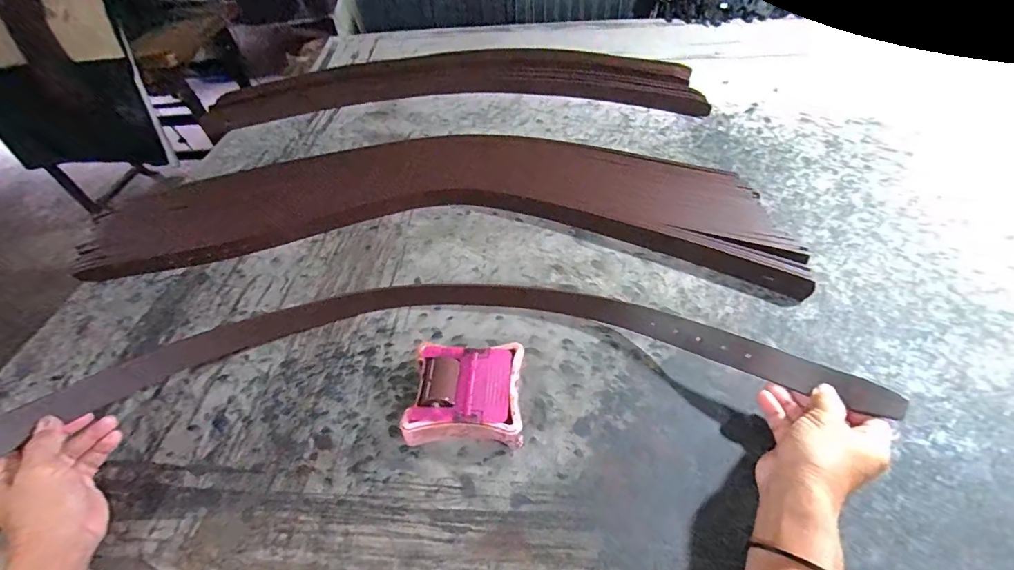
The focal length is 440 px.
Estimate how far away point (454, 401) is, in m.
0.45
